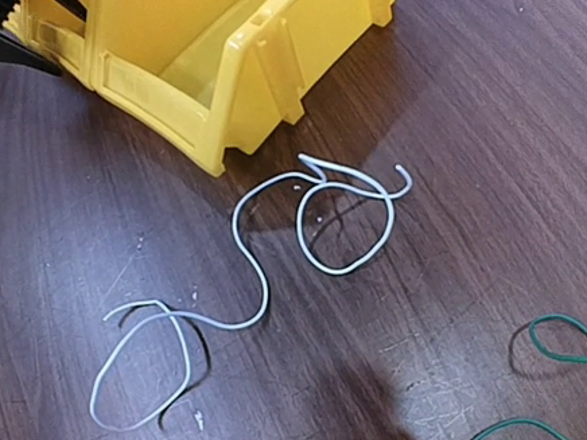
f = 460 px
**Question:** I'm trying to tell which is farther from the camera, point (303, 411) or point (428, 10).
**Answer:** point (428, 10)

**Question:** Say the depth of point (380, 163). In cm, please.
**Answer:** approx. 22.9 centimeters

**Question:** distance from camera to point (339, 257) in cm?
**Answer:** approx. 21.4 centimeters

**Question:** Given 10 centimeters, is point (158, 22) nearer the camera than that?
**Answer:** no

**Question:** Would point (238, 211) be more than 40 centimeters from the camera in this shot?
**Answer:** no

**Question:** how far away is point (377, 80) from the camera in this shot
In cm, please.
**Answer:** approx. 25.1 centimeters

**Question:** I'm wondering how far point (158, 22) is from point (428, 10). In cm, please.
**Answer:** approx. 17.3 centimeters

